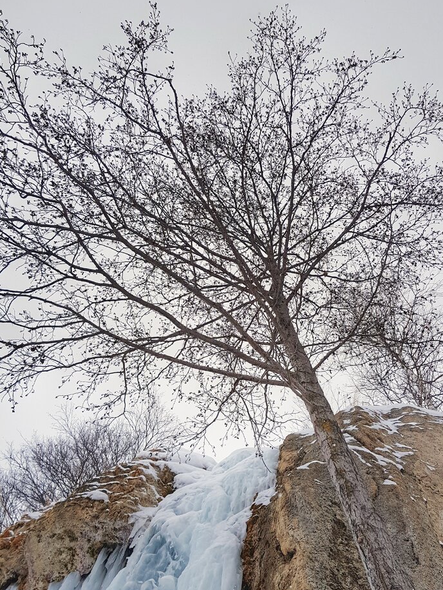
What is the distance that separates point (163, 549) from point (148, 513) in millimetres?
923

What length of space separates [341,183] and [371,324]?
2152mm

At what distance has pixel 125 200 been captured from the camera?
16.2 ft

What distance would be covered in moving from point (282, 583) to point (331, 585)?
1.75 feet

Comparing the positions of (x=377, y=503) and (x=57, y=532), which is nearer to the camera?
(x=377, y=503)

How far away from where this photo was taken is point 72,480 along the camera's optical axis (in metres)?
13.8

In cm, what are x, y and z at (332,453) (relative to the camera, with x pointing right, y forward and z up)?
(97, 304, -138)

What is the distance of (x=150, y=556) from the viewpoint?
4863mm

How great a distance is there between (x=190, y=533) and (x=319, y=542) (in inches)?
91.2

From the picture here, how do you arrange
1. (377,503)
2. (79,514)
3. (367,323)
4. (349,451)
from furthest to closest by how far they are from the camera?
(79,514), (367,323), (377,503), (349,451)

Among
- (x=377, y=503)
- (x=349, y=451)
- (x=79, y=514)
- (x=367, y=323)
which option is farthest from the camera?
(x=79, y=514)

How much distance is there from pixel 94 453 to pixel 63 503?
31.3ft

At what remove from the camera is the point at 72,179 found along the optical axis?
4.37 metres

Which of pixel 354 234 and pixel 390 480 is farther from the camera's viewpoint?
pixel 354 234

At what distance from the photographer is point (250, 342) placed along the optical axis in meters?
4.23

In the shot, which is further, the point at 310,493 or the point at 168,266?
the point at 168,266

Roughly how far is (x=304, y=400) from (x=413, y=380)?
724 cm

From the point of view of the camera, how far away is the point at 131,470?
6624 millimetres

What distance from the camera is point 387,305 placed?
4.69 metres

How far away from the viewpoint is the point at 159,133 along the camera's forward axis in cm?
517

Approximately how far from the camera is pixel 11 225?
407 centimetres

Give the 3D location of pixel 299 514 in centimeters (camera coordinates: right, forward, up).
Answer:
(89, 393, -250)

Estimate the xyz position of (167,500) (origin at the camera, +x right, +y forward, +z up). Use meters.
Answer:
(-0.95, 6.08, -3.63)
